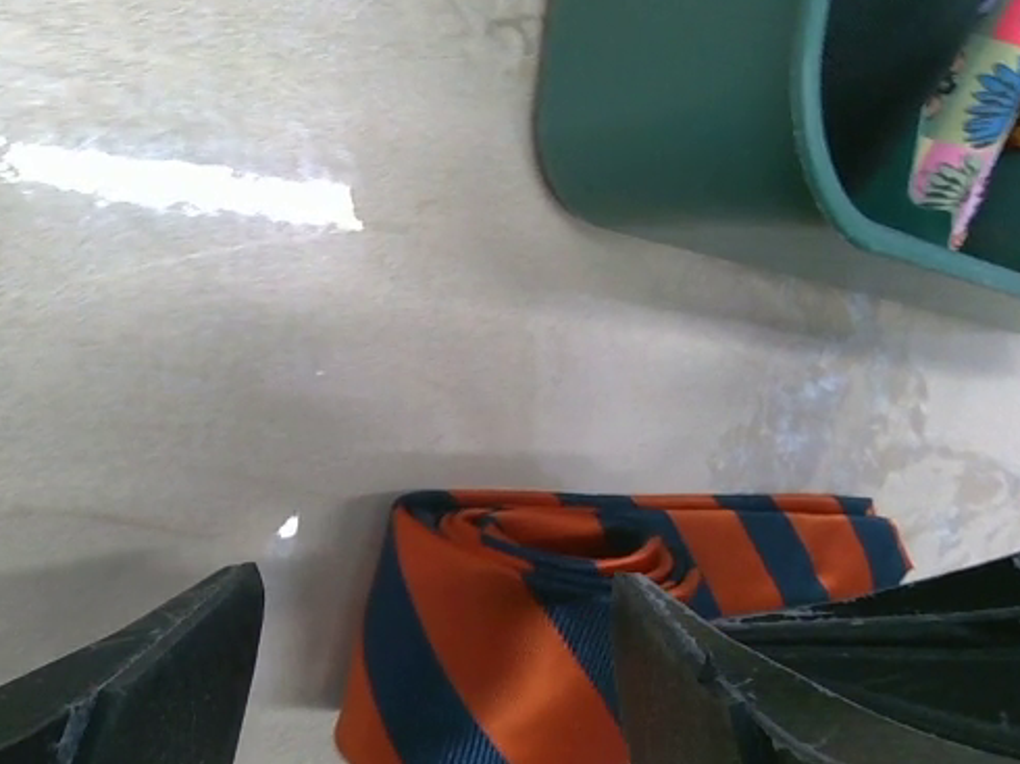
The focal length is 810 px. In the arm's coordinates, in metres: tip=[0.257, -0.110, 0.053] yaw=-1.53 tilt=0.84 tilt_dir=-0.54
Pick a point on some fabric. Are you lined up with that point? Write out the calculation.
Fabric: at (971, 115)
Spot straight below the gripper: (332, 526)
Offset right in the picture ≈ 0.119 m
Offset up in the picture ≈ 0.091 m
Picture right, in the arm's axes = (cos(yaw), sin(yaw)) = (cos(-1.53), sin(-1.53)) = (0.041, -0.999)
Picture up, in the arm's axes = (-sin(yaw), cos(yaw)) = (0.999, 0.041)
Move = offset right × picture right + offset up × picture up = 0.119 × (0.041, -0.999) + 0.091 × (0.999, 0.041) = (0.096, -0.115) m
Goal = tip + move = (0.257, -0.110) + (0.096, -0.115) = (0.353, -0.225) m
Length of the move = √(0.096² + (-0.115)²) = 0.150 m
Lined up (within 0.02 m)? 0.150 ≥ 0.02, so no
